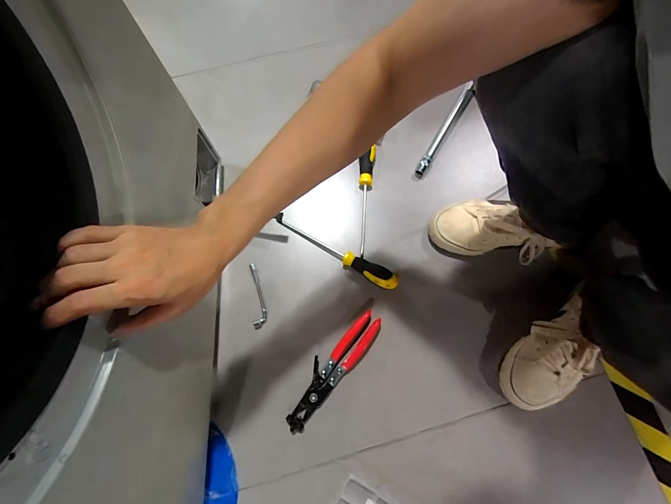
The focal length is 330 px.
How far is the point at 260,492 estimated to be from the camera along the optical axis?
50.2 centimetres

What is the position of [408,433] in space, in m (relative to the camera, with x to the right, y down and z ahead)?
(0.117, 0.291, 0.526)

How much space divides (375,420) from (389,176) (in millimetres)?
439

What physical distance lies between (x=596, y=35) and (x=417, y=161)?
1.464ft

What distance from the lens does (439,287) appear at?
577mm

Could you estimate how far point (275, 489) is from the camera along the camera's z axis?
0.504 meters

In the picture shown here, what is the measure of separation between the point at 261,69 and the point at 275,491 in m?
0.770

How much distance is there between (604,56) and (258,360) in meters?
0.548

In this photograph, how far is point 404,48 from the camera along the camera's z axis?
10.78 inches

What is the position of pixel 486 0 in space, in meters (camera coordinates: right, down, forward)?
(0.098, -0.164, 0.213)

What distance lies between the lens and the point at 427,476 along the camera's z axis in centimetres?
50.6

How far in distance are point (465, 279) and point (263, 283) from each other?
14.19 inches

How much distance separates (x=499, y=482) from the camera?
50.7cm

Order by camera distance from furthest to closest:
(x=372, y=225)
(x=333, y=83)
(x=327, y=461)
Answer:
1. (x=372, y=225)
2. (x=327, y=461)
3. (x=333, y=83)

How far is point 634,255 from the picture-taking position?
22.94 inches

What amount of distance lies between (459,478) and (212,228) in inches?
20.53

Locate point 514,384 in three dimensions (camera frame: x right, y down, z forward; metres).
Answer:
(0.278, 0.206, 0.509)

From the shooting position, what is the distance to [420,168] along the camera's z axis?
24.77 inches

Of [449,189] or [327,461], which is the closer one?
[327,461]

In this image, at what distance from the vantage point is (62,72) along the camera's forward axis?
0.284 m

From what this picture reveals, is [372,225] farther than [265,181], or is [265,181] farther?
[372,225]

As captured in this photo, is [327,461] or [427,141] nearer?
[327,461]

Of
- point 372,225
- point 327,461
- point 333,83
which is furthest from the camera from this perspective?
point 372,225
